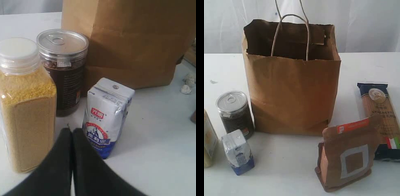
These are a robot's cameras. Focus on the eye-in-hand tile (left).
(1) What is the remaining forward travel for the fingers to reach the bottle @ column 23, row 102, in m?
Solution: 0.058 m
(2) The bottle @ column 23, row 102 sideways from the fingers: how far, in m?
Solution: 0.042 m left
